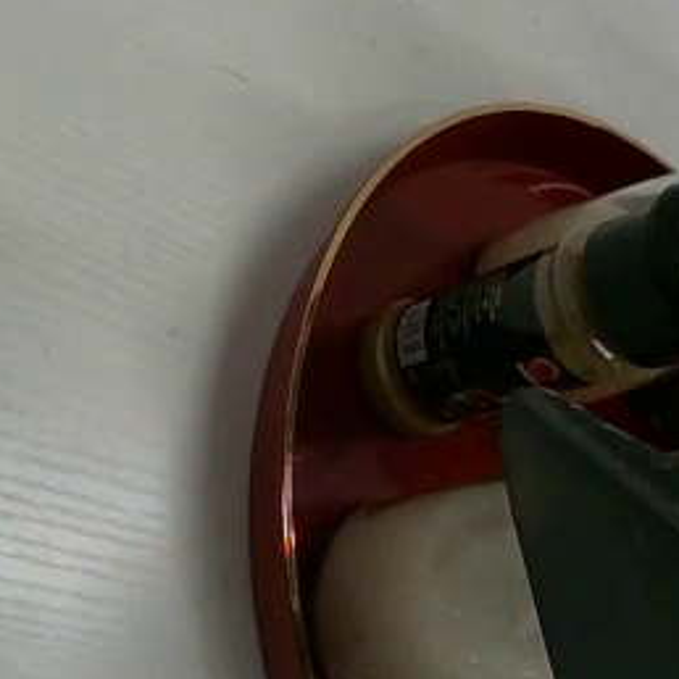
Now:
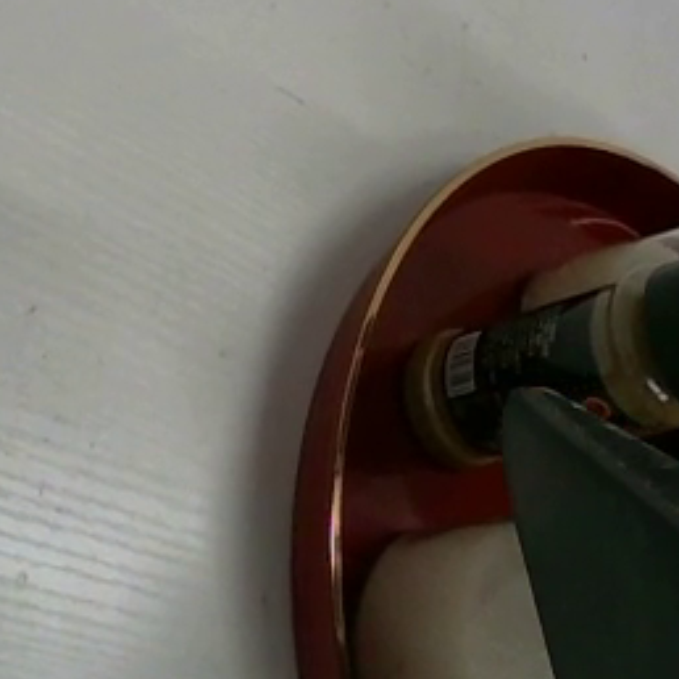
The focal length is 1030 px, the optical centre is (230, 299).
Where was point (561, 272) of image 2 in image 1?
[514, 237]
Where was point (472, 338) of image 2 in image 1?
[422, 306]
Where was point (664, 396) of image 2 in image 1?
[610, 354]
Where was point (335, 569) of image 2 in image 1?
[288, 542]
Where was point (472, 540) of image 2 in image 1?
[429, 508]
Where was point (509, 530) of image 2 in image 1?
[467, 499]
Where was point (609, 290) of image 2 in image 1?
[550, 252]
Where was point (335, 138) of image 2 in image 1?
[280, 114]
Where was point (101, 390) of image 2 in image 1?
[47, 376]
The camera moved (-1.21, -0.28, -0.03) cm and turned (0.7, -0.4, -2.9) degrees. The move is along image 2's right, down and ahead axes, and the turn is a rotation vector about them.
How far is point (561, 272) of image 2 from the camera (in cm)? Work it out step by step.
Same point in image 1: (514, 237)
Lens distortion: small
Without the rotation = (514, 237) rotated by (-0.7, 0.4, 2.9) degrees = (524, 264)
Disparity in x = 524 - 561 = -37 px
Pixels from centre = 524 - 230 = 294 px
Depth = (focal length * move right - pixels from centre * move ahead) / disparity = (1030 * (-1.21) - 294 * (-0.03)) / (-37) = (-1246.3 - (-8.82)) / (-37) = -1237.48 / (-37) = 33.4 cm
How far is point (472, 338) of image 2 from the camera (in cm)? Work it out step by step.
Same point in image 1: (422, 306)
Lens distortion: small
Without the rotation = (422, 306) rotated by (-0.7, 0.4, 2.9) degrees = (429, 329)
Disparity in x = 429 - 472 = -43 px
Pixels from centre = 429 - 230 = 199 px
Depth = (focal length * move right - pixels from centre * move ahead) / disparity = (1030 * (-1.21) - 199 * (-0.03)) / (-43) = (-1246.3 - (-5.97)) / (-43) = -1240.33 / (-43) = 28.8 cm
